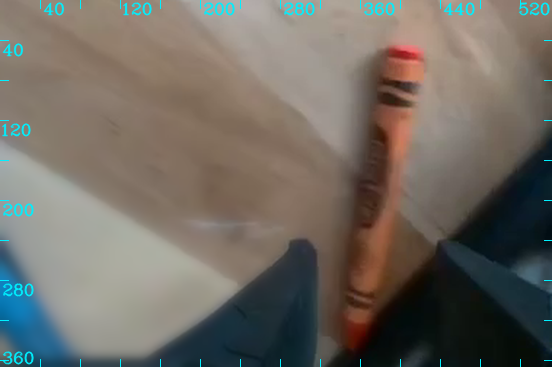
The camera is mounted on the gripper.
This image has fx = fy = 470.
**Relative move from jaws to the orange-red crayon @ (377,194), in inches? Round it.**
Left 0 inches, up 0 inches and forward 1 inch.

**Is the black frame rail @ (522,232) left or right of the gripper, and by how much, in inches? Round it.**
Right 2 inches.

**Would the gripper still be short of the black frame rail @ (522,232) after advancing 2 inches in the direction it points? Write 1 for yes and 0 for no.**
0

